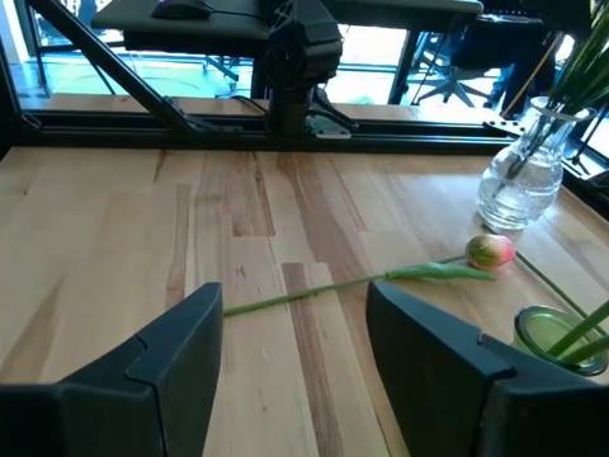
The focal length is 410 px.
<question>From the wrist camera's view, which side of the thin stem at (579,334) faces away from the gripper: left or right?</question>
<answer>Right</answer>
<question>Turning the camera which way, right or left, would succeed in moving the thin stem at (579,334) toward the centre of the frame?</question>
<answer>Right</answer>
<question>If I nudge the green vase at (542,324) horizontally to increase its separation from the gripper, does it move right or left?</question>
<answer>Right</answer>
